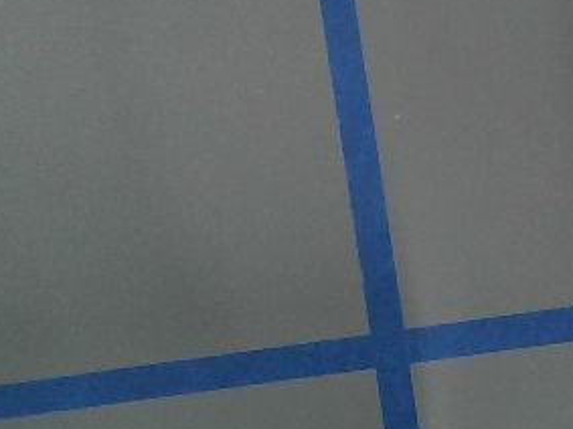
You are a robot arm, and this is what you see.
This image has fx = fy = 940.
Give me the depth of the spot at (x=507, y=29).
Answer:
26.1 cm.
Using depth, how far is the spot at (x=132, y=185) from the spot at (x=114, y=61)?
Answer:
3.6 cm.
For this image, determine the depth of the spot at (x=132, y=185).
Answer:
28.1 cm.
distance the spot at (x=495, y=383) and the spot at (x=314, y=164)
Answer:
8.2 cm.
